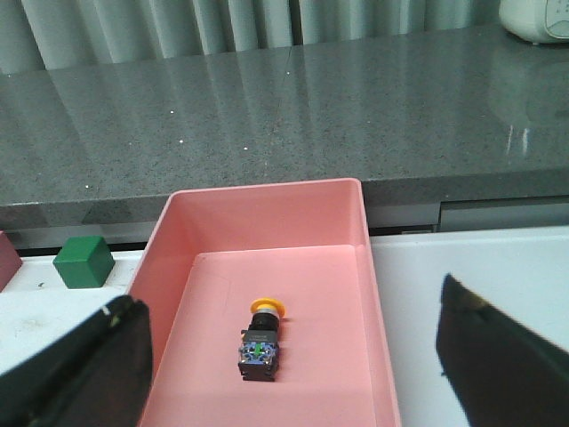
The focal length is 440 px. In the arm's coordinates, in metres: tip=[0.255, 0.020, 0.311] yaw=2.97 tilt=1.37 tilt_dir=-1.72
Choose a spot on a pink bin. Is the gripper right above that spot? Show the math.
Pink bin: pixel (373, 294)
Spot straight below the gripper: below the picture
Error right in the picture: about 0.048 m
Error up in the picture: about 0.196 m
Picture right, in the arm's axes = (cos(yaw), sin(yaw)) = (cos(2.97), sin(2.97)) = (-0.985, 0.171)
Picture up, in the arm's axes = (-sin(yaw), cos(yaw)) = (-0.171, -0.985)
Move = error right * picture right + error up * picture up = 0.048 * (-0.985, 0.171) + 0.196 * (-0.171, -0.985) = (-0.081, -0.185) m
Goal = tip + move = (0.255, 0.020) + (-0.081, -0.185) = (0.174, -0.165) m
Length of the move = sqrt((-0.081)^2 + (-0.185)^2) = 0.202 m
Lined up (within 0.02 m)? 0.202 >= 0.02, so no
